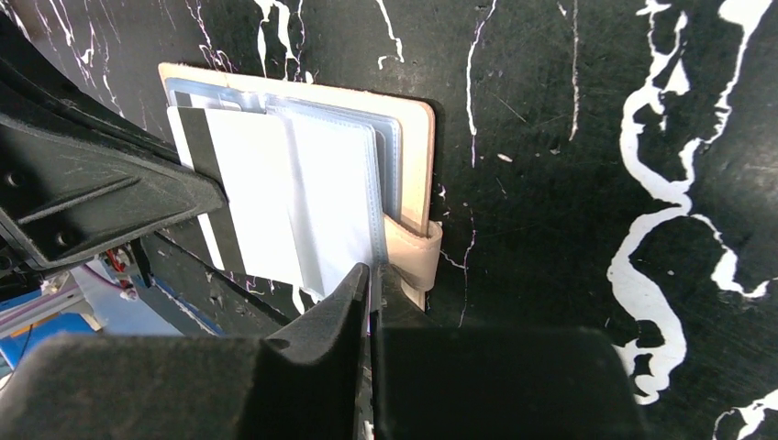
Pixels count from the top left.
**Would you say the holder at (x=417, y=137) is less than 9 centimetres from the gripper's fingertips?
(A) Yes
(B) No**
(A) Yes

